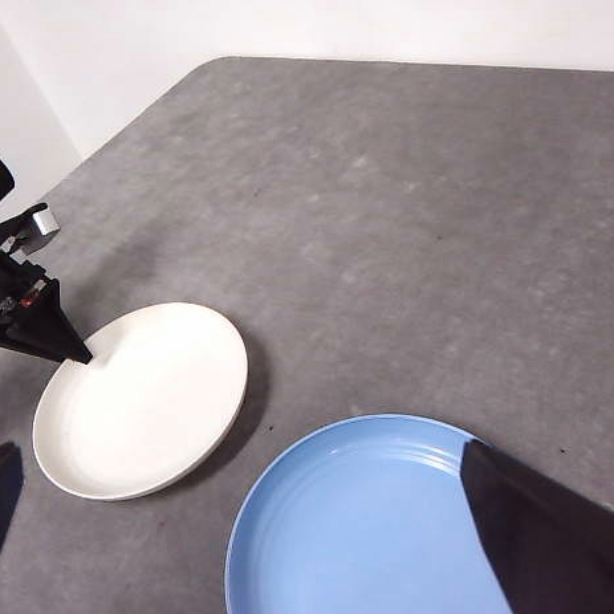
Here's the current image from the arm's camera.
Q1. hey which is nearer the gripper tips, the blue plate seen at column 356, row 540 or the white plate seen at column 126, row 421?
A1. the blue plate

